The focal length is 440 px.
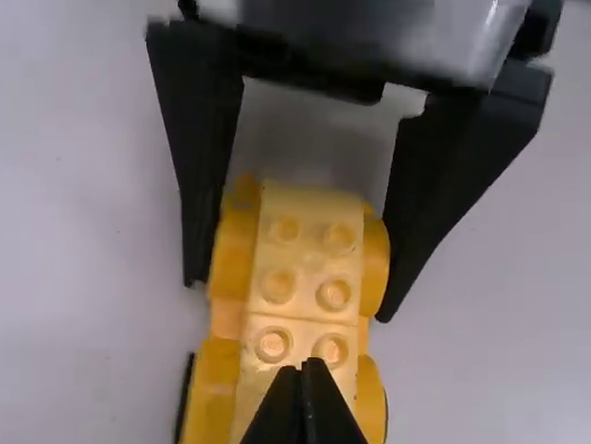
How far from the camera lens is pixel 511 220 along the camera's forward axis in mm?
190

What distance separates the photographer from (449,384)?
0.159m

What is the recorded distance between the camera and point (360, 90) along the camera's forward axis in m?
0.153

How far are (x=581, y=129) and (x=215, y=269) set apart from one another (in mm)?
198

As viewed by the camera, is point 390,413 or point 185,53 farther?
point 390,413

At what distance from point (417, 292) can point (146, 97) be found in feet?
0.434

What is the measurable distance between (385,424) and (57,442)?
0.097 meters

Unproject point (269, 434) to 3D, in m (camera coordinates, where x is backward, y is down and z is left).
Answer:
(-0.062, 0.030, 0.004)

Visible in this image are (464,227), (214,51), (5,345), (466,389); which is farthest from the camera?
(464,227)

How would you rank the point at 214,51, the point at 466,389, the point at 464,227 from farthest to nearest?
the point at 464,227, the point at 466,389, the point at 214,51

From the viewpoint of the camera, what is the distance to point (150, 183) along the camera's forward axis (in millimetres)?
165

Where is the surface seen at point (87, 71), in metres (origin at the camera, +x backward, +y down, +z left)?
(-0.177, -0.060, 0.084)

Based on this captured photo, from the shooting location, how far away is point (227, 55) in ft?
0.384

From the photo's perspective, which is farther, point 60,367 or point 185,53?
point 60,367

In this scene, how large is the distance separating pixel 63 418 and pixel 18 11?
6.29 inches

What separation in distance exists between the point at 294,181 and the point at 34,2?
133 millimetres

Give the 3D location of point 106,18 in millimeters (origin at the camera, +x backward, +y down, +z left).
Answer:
(-188, -87, 81)

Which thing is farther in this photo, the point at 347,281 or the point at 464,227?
the point at 464,227

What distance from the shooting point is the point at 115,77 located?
7.02 inches

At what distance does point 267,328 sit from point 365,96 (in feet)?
0.294

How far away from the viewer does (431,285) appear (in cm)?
17.2

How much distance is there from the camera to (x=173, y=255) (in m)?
0.157

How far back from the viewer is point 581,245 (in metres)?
0.192
